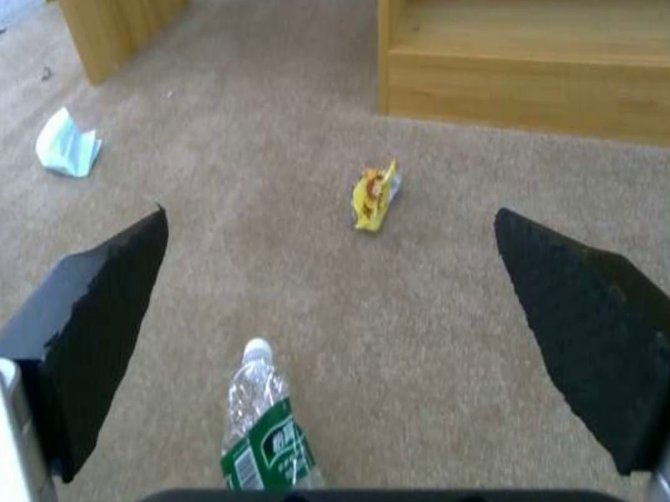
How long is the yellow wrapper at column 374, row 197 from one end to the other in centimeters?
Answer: 8.9
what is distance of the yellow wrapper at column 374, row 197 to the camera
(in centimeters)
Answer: 55.3
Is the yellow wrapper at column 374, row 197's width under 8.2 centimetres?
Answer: yes
